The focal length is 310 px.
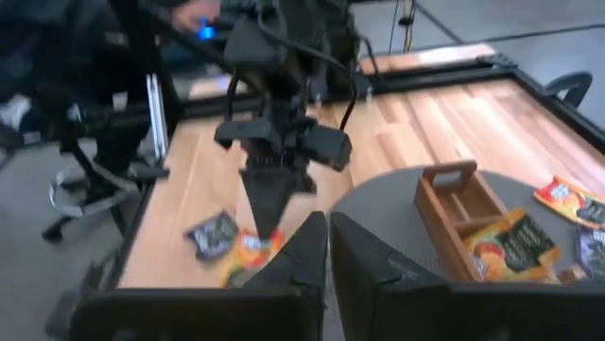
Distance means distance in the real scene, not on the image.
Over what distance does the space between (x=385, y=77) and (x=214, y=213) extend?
478 millimetres

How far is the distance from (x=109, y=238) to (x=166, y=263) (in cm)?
134.3

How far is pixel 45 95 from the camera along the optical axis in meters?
0.614

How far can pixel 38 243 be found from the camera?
1530mm

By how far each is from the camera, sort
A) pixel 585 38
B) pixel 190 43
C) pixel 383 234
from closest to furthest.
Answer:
pixel 383 234
pixel 190 43
pixel 585 38

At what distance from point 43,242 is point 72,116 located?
127.3cm

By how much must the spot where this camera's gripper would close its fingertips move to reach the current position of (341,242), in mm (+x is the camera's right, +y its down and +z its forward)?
(1, 1, -24)

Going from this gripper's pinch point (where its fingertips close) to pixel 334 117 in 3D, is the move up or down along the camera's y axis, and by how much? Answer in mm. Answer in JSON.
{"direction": "up", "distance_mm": 129}

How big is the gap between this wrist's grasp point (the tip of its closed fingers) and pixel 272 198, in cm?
22.2

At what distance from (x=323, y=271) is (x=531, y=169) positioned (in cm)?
53.1

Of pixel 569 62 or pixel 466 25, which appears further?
pixel 466 25

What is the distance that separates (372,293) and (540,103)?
69.6 cm

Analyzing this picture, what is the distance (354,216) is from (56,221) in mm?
1723

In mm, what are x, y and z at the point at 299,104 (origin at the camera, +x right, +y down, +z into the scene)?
(-1, -79, 355)

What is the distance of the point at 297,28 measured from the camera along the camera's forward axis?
1.119 feet

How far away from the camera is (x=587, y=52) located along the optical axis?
238.0cm

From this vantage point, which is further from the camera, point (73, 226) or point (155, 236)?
point (73, 226)

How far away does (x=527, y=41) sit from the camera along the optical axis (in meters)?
2.640

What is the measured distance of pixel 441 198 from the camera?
1.417 feet

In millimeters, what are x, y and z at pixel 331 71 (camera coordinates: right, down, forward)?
(65, -210, 636)

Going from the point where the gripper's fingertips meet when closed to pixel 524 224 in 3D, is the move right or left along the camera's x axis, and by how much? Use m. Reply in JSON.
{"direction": "right", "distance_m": 0.231}

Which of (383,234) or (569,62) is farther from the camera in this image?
(569,62)

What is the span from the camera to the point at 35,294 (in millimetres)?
1330

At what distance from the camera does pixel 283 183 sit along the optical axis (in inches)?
12.71

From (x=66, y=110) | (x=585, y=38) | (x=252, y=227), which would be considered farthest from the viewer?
(x=585, y=38)

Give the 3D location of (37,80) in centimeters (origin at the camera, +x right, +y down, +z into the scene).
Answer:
(-52.0, -18.2, 60.2)

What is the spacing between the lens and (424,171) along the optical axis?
15.87 inches
